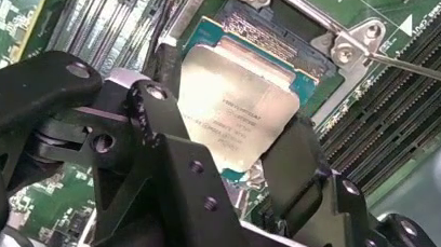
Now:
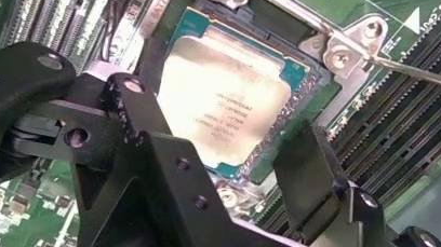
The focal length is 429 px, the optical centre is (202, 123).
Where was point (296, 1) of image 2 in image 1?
[310, 4]
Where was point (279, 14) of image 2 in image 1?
[295, 15]
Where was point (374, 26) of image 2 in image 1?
[374, 28]
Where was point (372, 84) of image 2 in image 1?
[370, 78]
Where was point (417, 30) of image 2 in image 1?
[410, 33]
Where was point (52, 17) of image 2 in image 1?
[102, 9]
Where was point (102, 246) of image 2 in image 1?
on the gripper
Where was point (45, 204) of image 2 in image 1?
[78, 174]
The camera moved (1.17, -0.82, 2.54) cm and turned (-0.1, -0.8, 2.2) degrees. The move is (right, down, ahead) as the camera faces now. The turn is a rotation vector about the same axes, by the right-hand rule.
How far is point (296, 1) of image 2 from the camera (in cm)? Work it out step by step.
In image 1: (310, 4)
Lens distortion: small
Without the rotation = (310, 4) rotated by (0.1, 0.8, -2.2) degrees = (312, -1)
Shift in x = 312 - 296 = 16 px
Pixels from centre = 312 - 202 = 110 px
Depth = (focal length × move right - pixels from centre × move ahead) / shift = (429 × 1.17 - 110 × 2.54) / 16 = (501.93 - 279.4) / 16 = 222.53 / 16 = 13.9 cm
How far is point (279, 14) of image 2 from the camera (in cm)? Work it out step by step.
In image 1: (295, 15)
Lens distortion: small
Without the rotation = (295, 15) rotated by (0.1, 0.8, -2.2) degrees = (297, 10)
Shift in x = 297 - 279 = 18 px
Pixels from centre = 297 - 202 = 95 px
Depth = (focal length × move right - pixels from centre × move ahead) / shift = (429 × 1.17 - 95 × 2.54) / 18 = (501.93 - 241.3) / 18 = 260.63 / 18 = 14.5 cm
